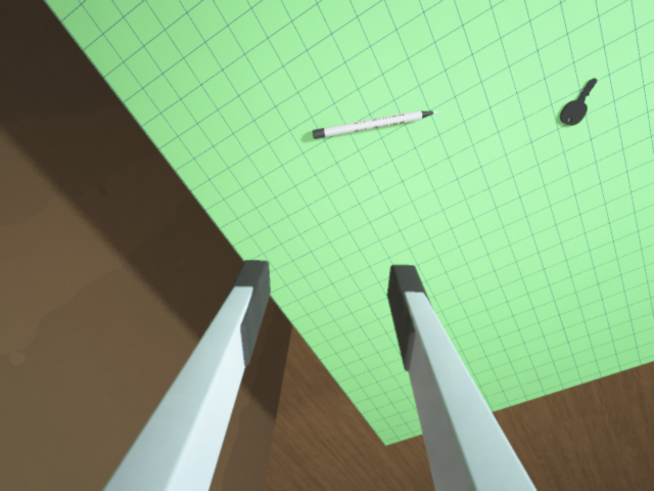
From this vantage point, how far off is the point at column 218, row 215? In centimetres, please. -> 43.0 cm.
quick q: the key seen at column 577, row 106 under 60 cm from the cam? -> yes
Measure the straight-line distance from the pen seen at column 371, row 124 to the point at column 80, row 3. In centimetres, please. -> I get 31.0 cm.
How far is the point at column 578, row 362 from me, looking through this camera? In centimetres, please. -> The camera is 52.5 cm from the point at column 578, row 362.
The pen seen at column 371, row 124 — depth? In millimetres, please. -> The camera is 367 mm from the pen seen at column 371, row 124.
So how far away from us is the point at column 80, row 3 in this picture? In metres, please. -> Depth: 0.333 m.
